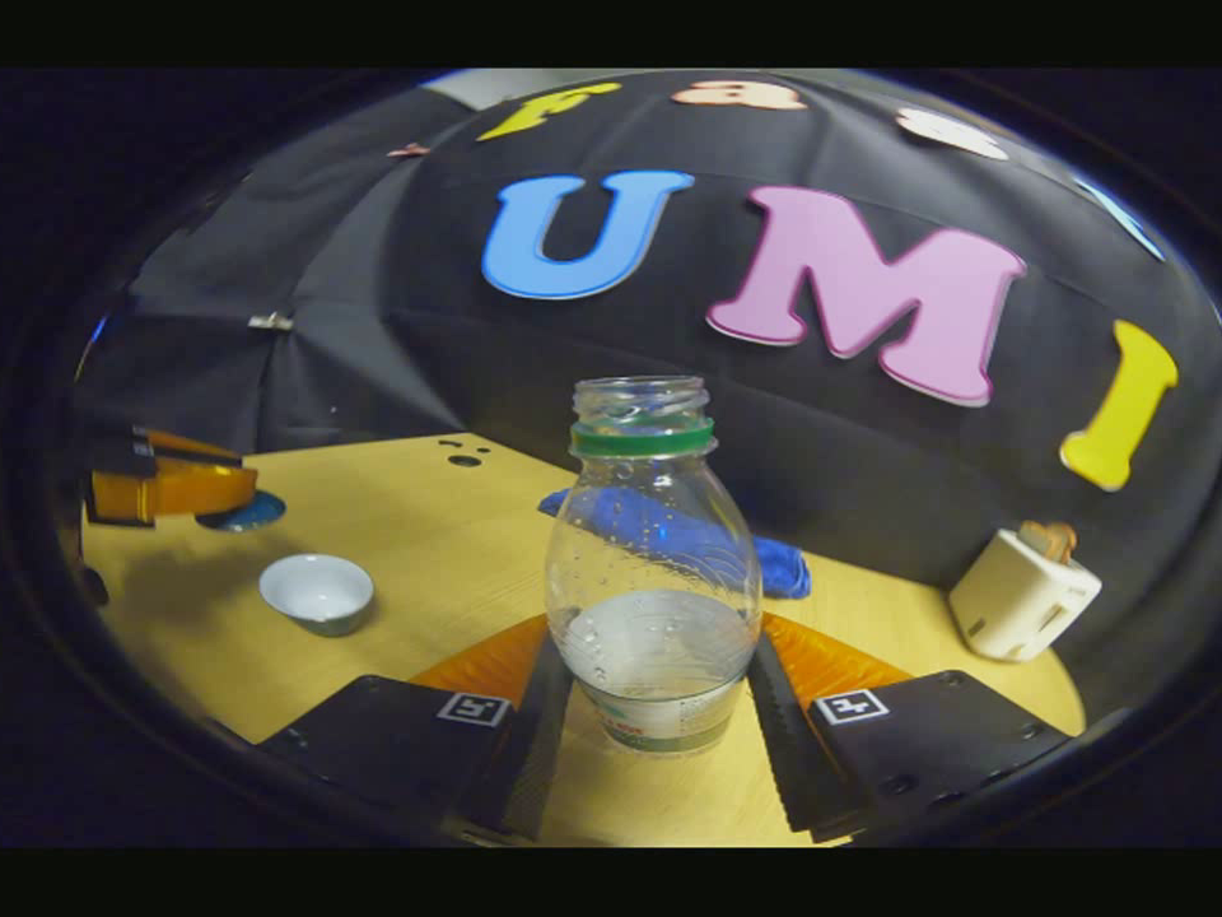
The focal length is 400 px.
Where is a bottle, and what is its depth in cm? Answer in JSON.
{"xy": [651, 552], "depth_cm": 9.0}
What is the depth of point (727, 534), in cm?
9.6
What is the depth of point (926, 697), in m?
0.063
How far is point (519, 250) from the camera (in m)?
0.540
